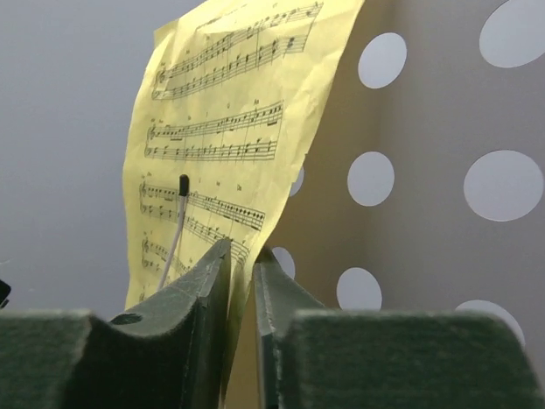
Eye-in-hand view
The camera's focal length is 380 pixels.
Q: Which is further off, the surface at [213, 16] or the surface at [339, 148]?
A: The surface at [213, 16].
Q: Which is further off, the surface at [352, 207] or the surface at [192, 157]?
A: The surface at [192, 157].
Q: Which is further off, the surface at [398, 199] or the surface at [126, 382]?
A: The surface at [398, 199].
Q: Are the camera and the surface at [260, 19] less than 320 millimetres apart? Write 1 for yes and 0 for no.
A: 1
